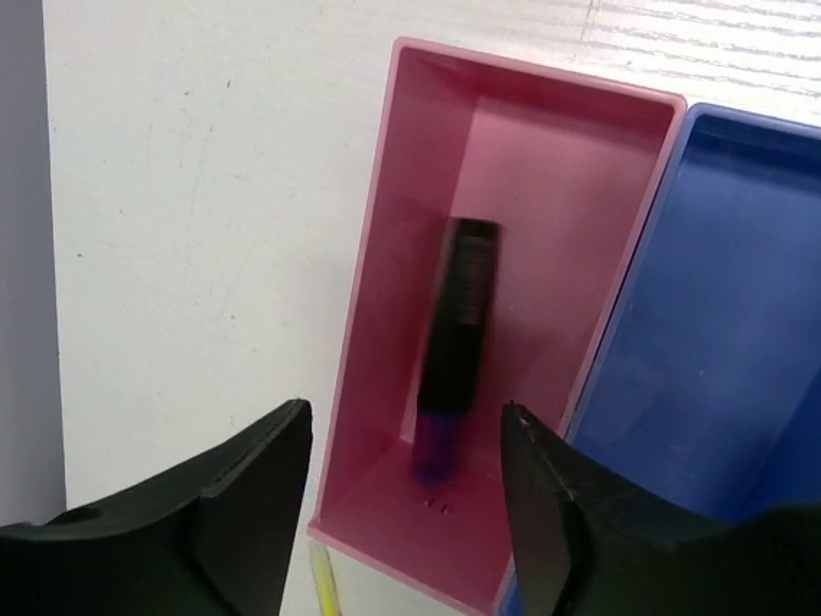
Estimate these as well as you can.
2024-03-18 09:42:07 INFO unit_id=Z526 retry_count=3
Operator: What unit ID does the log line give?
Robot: Z526
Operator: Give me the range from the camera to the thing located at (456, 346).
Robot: ~0.224 m
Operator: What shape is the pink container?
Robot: Rectangular, with an open top
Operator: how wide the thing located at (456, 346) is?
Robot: ~0.022 m
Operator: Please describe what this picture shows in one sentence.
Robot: A gripper is held over a pink tray with a long, blurry, dark object in it, next to a blue tray on a pale surface.
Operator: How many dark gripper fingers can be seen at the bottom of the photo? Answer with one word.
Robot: Two
